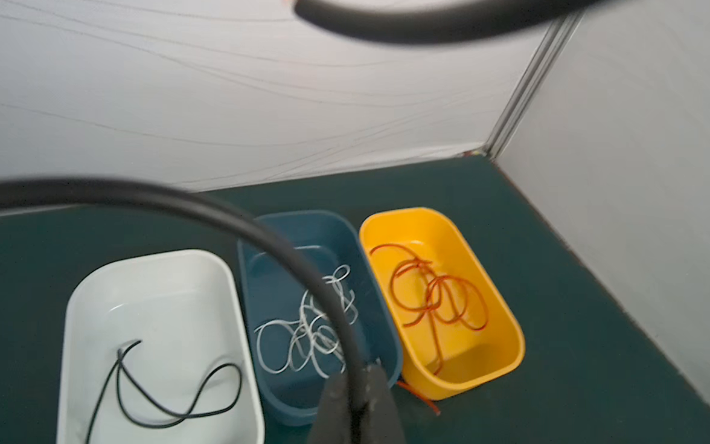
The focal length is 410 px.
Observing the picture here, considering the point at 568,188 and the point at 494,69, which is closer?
the point at 494,69

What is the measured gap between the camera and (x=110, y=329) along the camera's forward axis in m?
0.472

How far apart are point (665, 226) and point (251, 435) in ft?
2.274

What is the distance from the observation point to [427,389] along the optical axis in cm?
50.2

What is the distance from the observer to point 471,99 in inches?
31.60

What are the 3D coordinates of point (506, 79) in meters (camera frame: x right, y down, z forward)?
(0.309, -0.274, 0.807)

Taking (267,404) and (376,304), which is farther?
(376,304)

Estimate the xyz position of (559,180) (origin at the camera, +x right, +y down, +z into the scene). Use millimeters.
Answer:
(416, -82, 832)

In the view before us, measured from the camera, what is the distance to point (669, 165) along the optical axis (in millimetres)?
660

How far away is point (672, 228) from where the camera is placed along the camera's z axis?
67.6 cm

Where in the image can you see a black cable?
[58,191]

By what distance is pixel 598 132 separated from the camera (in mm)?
743

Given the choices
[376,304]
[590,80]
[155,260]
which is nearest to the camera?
[155,260]

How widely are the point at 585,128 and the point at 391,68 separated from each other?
1.312 ft

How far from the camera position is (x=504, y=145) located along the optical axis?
931 mm

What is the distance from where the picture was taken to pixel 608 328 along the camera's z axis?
0.679m

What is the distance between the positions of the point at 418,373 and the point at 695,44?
61.0 cm

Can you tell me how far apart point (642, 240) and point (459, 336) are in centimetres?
39.1
